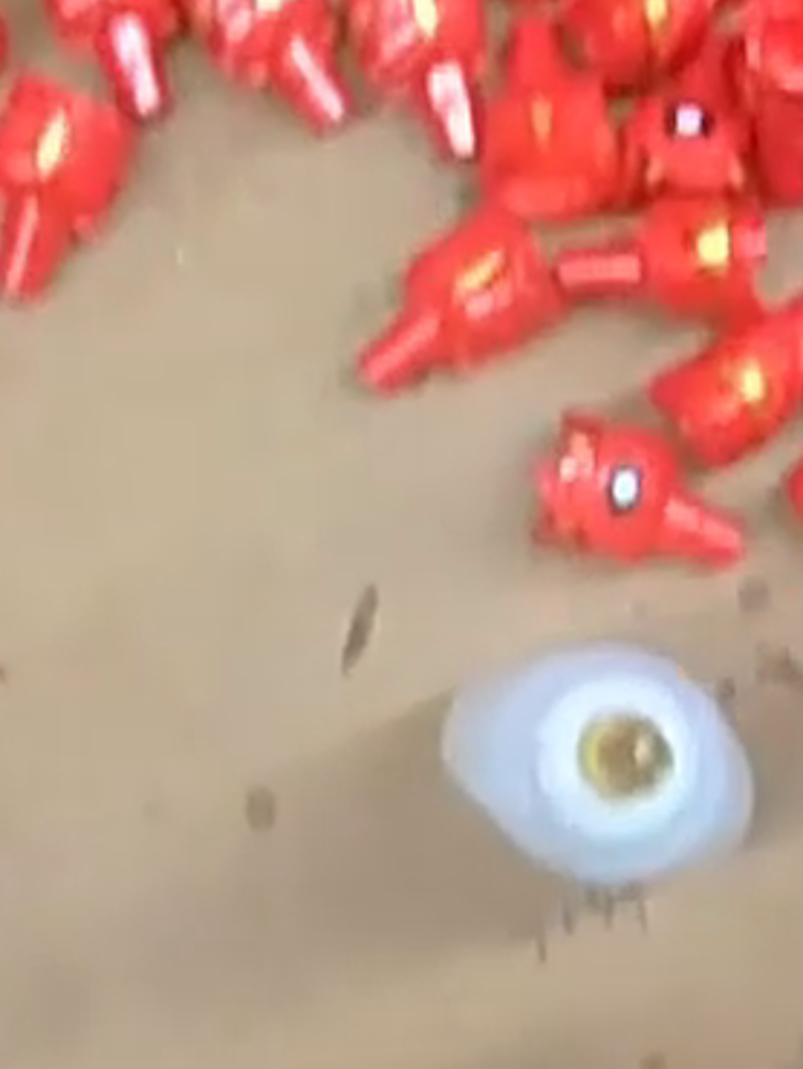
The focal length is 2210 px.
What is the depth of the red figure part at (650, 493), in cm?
26.9
